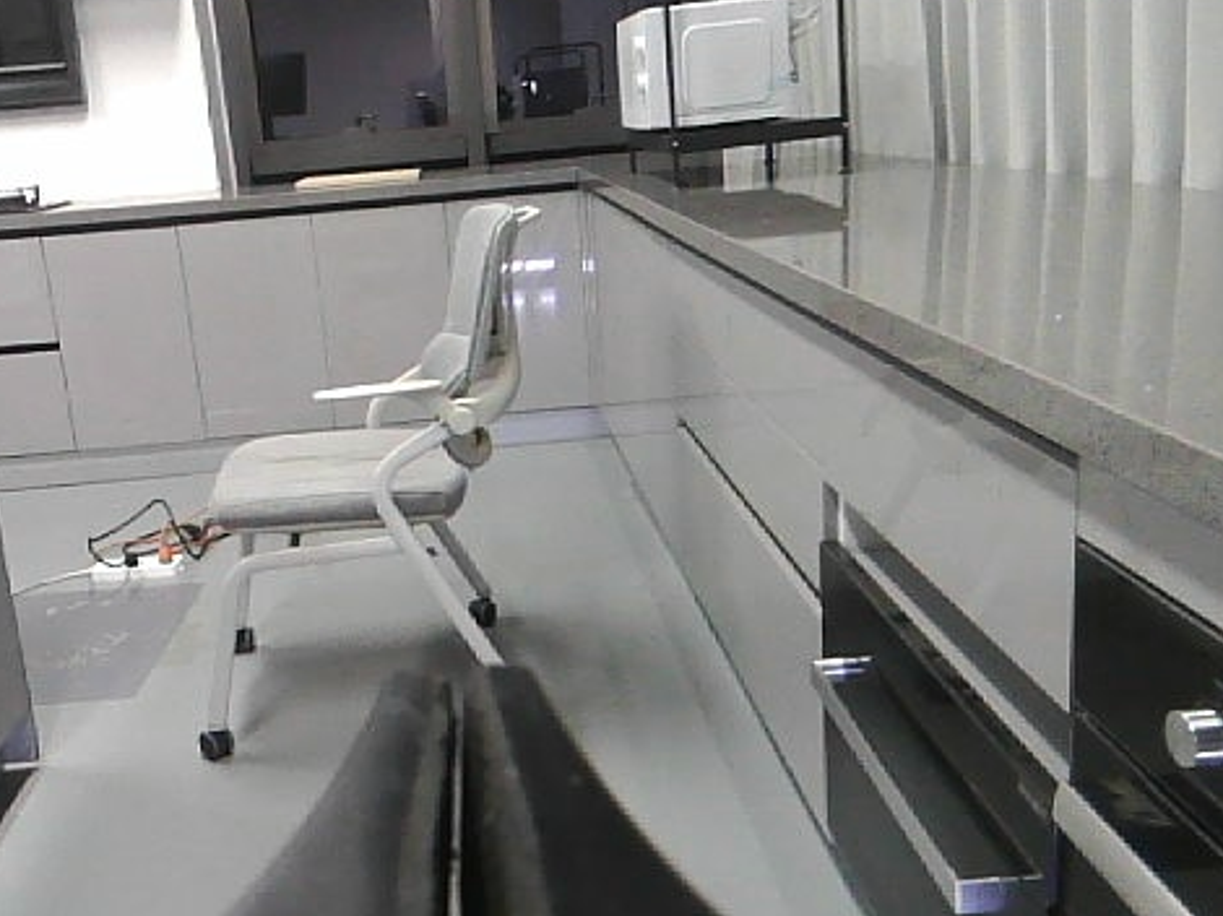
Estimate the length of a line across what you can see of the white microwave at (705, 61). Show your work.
Real span ≈ 23.7 cm
Opposite edges: (701, 4), (711, 123)
Span in pixels = √((711 - 701)² + (123 - 4)²) = 119 px
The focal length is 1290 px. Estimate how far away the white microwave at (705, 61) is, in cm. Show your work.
Depth = focal length × real span / span in pixels = 1290 × 23.7 / 119 = 256.9 cm
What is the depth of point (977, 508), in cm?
98.7
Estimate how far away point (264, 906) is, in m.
0.079
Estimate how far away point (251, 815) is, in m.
1.970
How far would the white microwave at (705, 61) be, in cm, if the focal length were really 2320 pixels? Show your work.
Depth = focal length × real span / span in pixels = 2320 × 23.7 / 119 = 462.1 cm
